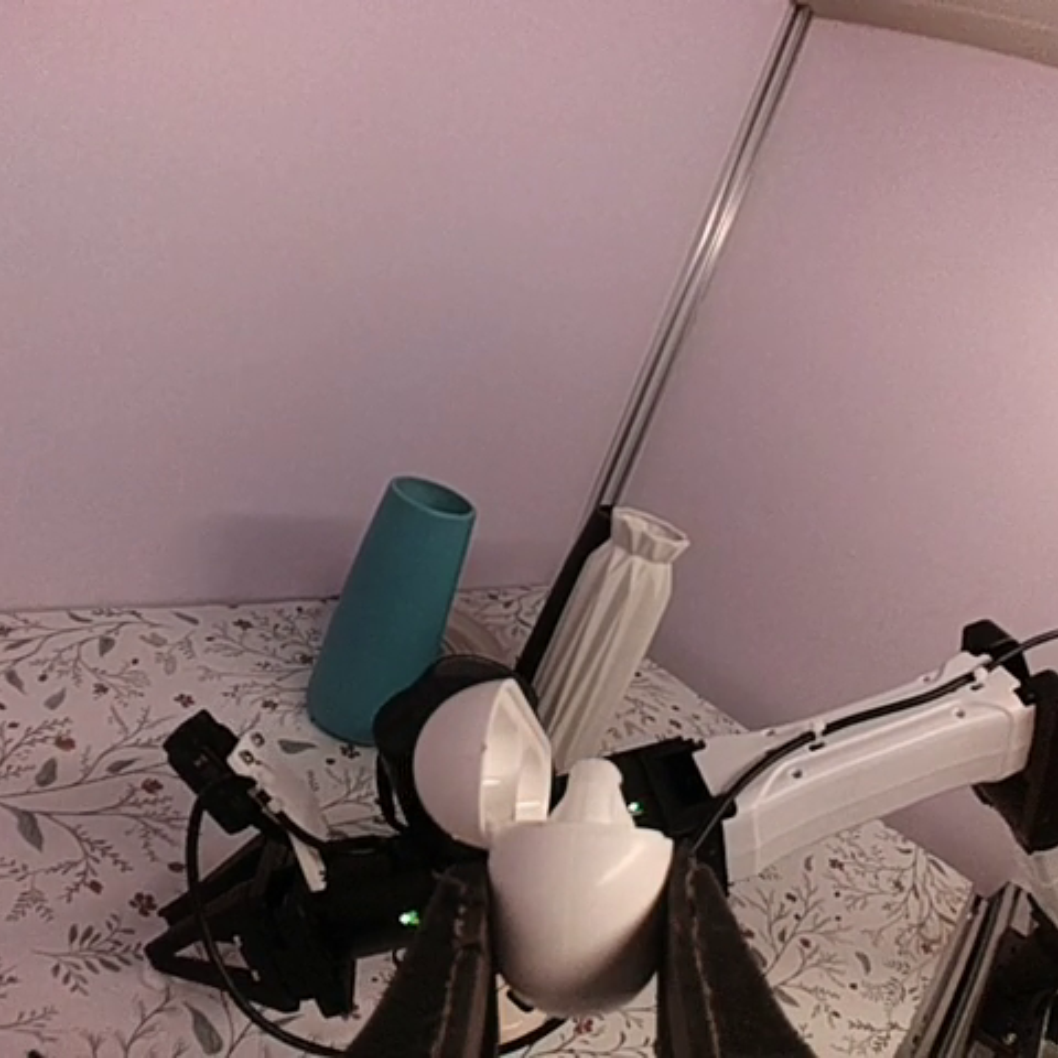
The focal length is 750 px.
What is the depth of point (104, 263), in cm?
48.0
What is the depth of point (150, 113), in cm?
45.1
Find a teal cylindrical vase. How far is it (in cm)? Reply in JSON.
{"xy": [384, 638], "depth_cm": 55.5}
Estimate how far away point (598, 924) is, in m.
0.08
